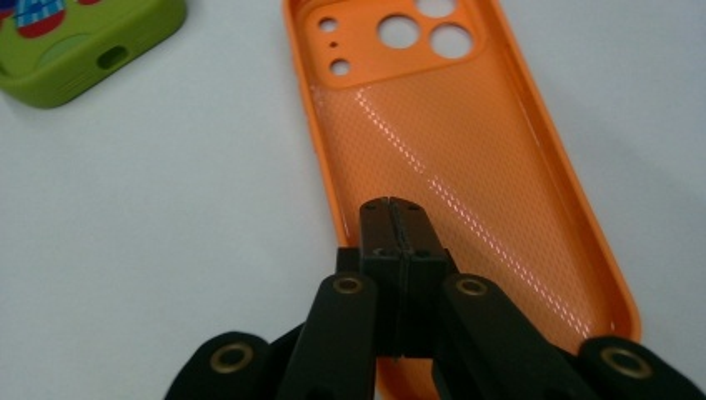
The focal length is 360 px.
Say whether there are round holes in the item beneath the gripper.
Yes, there are.
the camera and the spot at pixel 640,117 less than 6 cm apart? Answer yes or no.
No.
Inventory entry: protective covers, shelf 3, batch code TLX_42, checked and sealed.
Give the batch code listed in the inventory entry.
The batch code is TLX_42.
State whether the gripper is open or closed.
The gripper is closed.
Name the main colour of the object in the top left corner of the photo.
Green
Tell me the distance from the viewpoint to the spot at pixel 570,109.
About 12 cm.
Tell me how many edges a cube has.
Twelve edges
